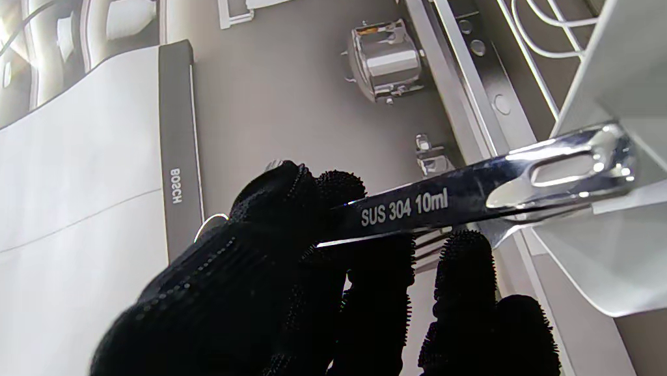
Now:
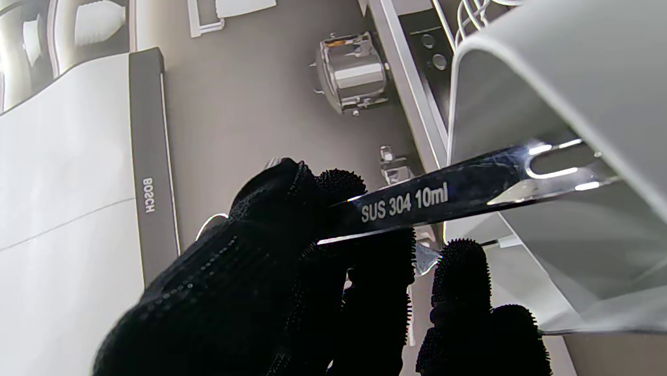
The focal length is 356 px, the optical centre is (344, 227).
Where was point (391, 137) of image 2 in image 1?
[427, 126]
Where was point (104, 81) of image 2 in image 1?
[133, 74]
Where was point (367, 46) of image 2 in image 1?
[401, 33]
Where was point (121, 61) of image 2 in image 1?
[151, 54]
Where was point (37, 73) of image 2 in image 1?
[69, 68]
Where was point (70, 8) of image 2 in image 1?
[103, 4]
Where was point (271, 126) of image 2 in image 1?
[300, 116]
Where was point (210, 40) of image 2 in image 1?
[240, 31]
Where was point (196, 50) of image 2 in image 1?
[226, 41]
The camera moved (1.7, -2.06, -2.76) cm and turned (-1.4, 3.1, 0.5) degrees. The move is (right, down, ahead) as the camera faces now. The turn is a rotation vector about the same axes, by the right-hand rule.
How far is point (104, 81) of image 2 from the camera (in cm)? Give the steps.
Same point in image 1: (133, 74)
Lens distortion: small
With the camera's turn undone = (133, 74) rotated by (1.4, -3.1, -0.5) degrees = (102, 60)
Shift in y = 60 - 81 = -21 px
Pixels from centre = 60 - 227 = -167 px
Depth = (focal length * move down - pixels from centre * move ahead) / shift = (356 * (-2.06) - (-167) * (-2.76)) / (-21) = (-733.36 - 460.92) / (-21) = -1194.28 / (-21) = 56.9 cm
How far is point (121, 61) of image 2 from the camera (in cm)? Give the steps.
Same point in image 1: (151, 54)
Lens distortion: small
With the camera's turn undone = (151, 54) rotated by (1.4, -3.1, -0.5) degrees = (121, 39)
Shift in y = 39 - 61 = -22 px
Pixels from centre = 39 - 227 = -188 px
Depth = (focal length * move down - pixels from centre * move ahead) / shift = (356 * (-2.06) - (-188) * (-2.76)) / (-22) = (-733.36 - 518.88) / (-22) = -1252.24 / (-22) = 56.9 cm
